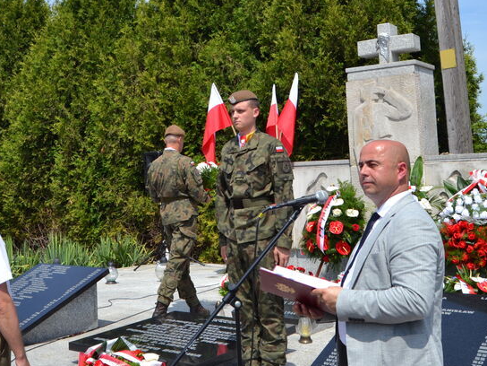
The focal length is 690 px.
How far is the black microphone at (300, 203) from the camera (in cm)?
341.3
